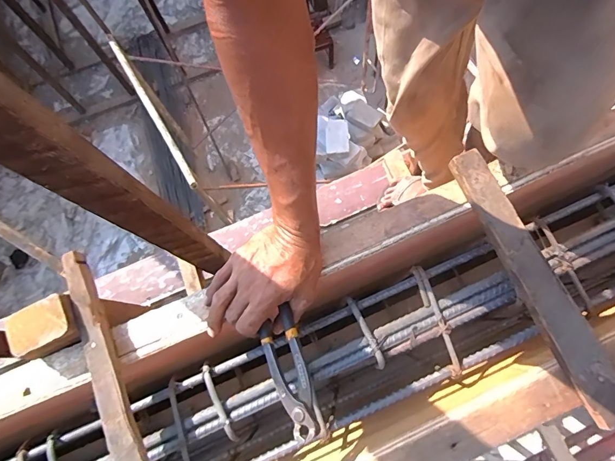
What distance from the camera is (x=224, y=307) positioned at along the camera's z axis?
1.448 feet

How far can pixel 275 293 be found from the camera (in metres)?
0.421

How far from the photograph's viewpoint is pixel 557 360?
0.426 metres

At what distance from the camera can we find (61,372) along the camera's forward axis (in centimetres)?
46.7

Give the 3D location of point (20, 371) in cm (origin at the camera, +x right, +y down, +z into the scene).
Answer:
(-33.1, 16.4, 46.6)

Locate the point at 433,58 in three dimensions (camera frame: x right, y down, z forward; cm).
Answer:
(18.3, -24.9, 54.9)

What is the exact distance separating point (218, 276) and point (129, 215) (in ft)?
1.091

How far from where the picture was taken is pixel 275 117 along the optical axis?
13.91 inches

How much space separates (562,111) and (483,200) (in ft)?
0.425

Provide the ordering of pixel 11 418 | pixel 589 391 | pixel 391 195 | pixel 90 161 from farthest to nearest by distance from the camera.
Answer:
pixel 391 195, pixel 90 161, pixel 11 418, pixel 589 391

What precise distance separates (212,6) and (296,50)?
7.4 cm

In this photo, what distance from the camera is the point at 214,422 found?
47.5 centimetres

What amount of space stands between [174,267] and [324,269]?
62.91 inches

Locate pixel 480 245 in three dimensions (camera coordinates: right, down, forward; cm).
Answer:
(23.7, 2.0, 51.5)

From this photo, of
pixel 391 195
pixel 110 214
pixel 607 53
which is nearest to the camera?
pixel 607 53

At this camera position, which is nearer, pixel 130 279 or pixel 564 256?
pixel 564 256

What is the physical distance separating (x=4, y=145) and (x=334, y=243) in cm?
40.7

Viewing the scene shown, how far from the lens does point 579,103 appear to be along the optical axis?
0.354m

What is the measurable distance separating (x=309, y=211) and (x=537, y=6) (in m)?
0.294

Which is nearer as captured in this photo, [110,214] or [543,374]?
[543,374]

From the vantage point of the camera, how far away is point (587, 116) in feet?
1.184

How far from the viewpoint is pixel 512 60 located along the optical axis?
37.3 cm

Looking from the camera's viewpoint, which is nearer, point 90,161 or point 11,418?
point 11,418
